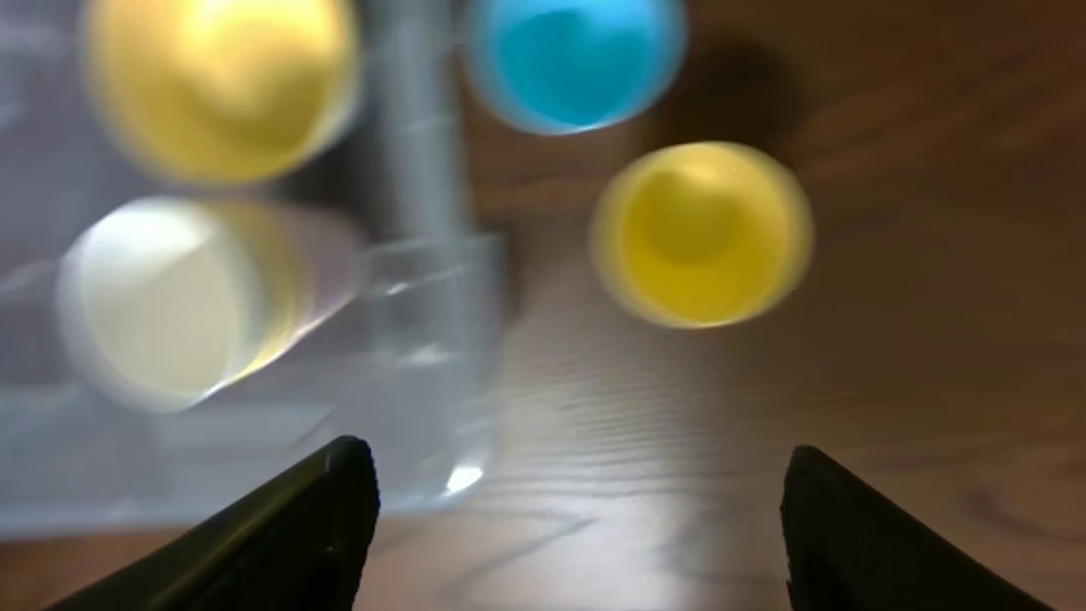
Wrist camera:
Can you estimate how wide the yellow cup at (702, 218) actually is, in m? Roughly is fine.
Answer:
Around 0.07m
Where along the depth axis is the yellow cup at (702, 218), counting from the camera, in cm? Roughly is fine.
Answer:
Around 26cm
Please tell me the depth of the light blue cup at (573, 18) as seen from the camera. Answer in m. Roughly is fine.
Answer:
Around 0.25m
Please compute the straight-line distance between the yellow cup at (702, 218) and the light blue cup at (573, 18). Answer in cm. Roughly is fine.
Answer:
Around 10cm
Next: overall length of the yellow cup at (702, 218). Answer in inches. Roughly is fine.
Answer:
Around 5in
